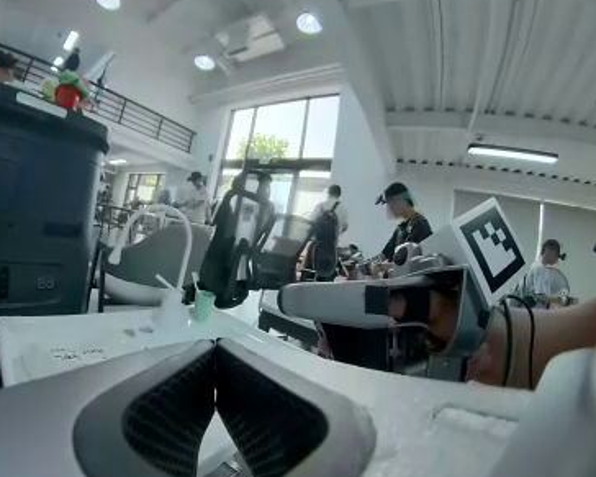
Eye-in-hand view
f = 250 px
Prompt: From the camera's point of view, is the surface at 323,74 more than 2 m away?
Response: Yep

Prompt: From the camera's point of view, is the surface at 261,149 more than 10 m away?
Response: Nope

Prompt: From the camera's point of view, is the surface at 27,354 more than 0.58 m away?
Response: Nope

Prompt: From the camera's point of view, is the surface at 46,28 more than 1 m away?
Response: Yep

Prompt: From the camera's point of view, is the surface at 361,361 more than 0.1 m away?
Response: Yep

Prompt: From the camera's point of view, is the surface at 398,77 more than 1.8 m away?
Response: Yep

